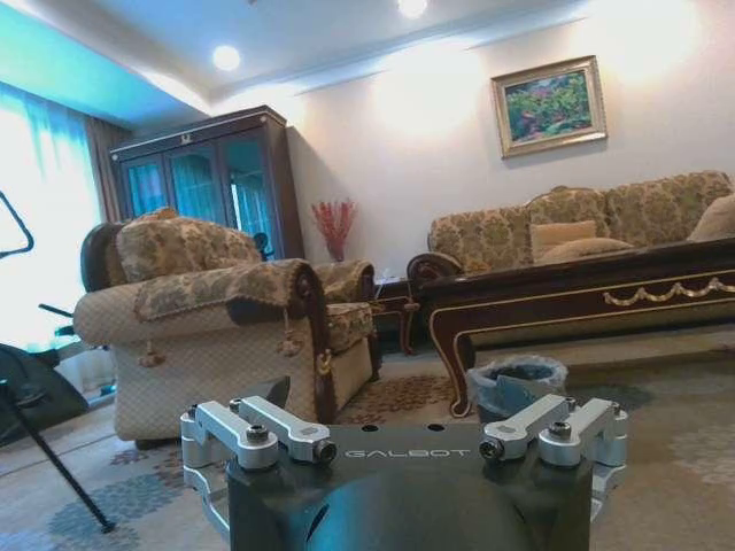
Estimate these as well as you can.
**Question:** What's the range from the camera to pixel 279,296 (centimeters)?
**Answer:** around 151.1 centimeters

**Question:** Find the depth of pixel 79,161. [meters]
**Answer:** around 3.975 meters

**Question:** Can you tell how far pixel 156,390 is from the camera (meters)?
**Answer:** around 1.803 meters

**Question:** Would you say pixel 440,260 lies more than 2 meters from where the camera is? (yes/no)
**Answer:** yes

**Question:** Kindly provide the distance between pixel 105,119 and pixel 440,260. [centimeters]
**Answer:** around 341.3 centimeters

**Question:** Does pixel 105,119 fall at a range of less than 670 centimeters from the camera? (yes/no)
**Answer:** yes

